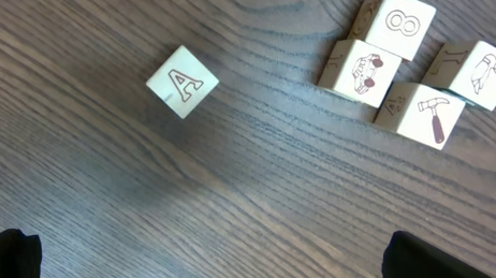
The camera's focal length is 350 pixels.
Suppose the lettered cube at pixel 361,69 was accidentally set down in the cream cube at pixel 181,83's spot. To return it, should it go right or left in this view?
Answer: right
To stop the lettered cube at pixel 361,69 from being pushed sideways into the cream cube at pixel 181,83, which side of the lettered cube at pixel 361,69 should a stopper go on, right or left, as the camera sees it?
Answer: left
